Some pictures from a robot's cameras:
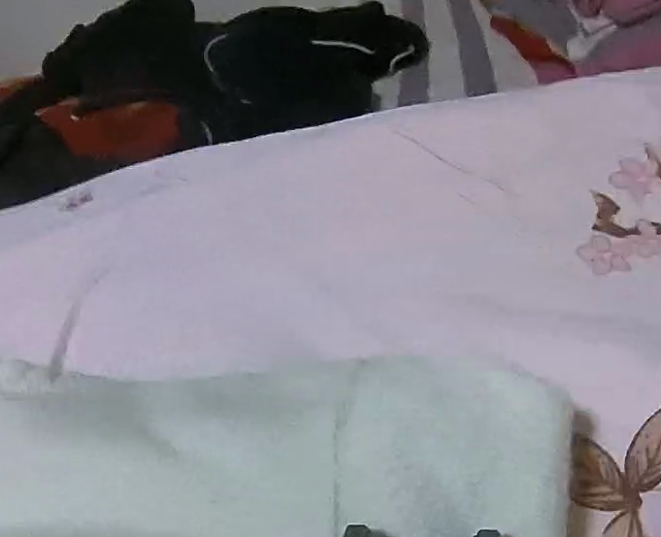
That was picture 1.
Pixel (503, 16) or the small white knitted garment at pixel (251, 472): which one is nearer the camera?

the small white knitted garment at pixel (251, 472)

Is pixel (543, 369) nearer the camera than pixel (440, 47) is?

yes

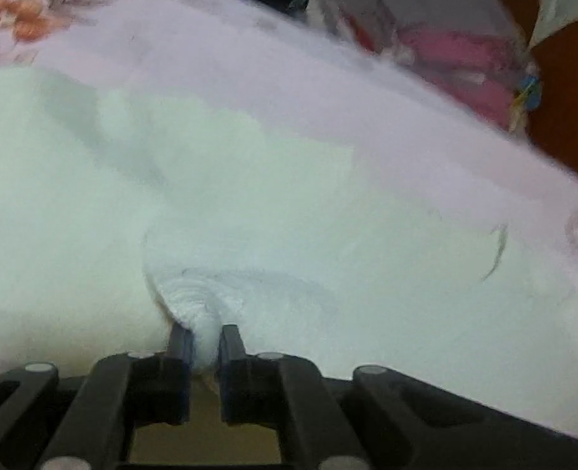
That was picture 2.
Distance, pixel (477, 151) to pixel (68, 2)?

approx. 327 millimetres

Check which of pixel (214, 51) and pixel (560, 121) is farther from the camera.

pixel (560, 121)

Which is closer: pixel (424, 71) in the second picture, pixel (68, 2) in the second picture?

pixel (68, 2) in the second picture

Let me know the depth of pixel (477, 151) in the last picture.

approx. 371 millimetres

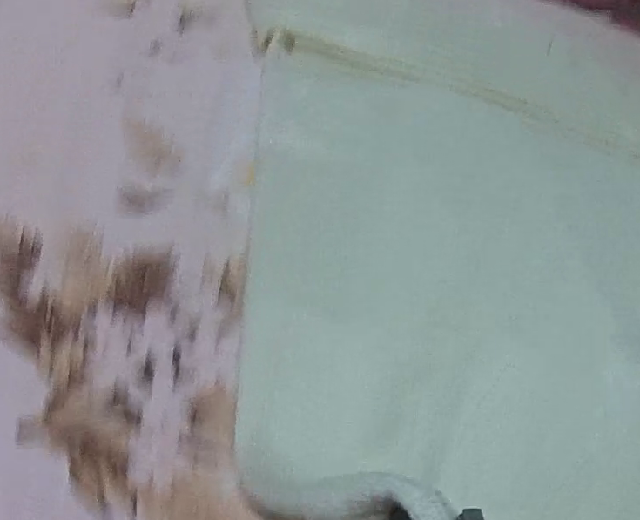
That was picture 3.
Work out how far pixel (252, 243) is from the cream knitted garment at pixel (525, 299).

approx. 122 millimetres

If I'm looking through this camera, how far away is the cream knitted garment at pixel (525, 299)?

approx. 276 millimetres

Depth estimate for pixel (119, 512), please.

approx. 163 millimetres

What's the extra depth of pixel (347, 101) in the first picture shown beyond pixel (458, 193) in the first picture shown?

approx. 733 millimetres

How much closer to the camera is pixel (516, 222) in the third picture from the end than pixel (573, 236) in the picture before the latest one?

134 millimetres

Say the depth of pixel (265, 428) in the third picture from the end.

approx. 171 millimetres

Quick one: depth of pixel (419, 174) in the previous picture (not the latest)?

approx. 290 millimetres

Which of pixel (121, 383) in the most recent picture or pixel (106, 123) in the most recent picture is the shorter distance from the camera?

pixel (121, 383) in the most recent picture

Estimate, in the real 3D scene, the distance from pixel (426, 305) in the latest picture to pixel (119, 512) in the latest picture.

approx. 145 millimetres

